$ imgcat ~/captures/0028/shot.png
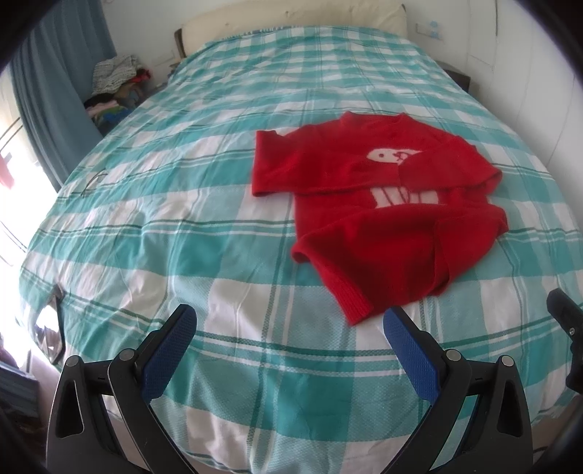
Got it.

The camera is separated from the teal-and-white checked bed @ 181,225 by 13.5 in.
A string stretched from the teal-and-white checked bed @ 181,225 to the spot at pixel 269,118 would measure 13.0 in.
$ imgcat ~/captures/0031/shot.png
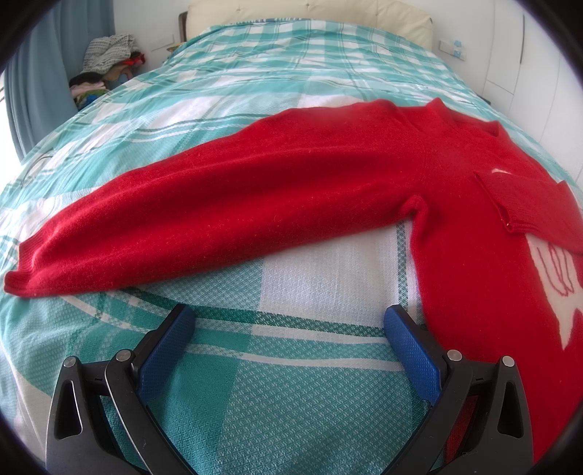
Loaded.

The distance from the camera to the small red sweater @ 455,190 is 4.9 in.
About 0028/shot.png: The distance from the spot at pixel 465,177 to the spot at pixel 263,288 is 15.3 in.
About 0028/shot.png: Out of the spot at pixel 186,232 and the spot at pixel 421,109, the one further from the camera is the spot at pixel 421,109.
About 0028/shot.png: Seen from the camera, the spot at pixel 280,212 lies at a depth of 13.2 in.
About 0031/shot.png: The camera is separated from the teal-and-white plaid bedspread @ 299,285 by 3.9 in.
